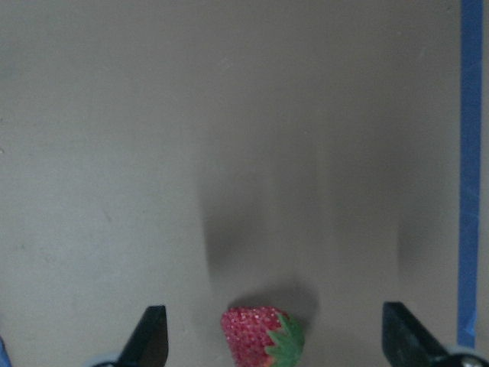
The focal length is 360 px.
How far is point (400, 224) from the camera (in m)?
0.172
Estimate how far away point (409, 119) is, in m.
0.163
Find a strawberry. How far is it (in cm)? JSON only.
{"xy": [265, 338], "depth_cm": 15.7}
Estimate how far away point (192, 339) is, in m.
0.180
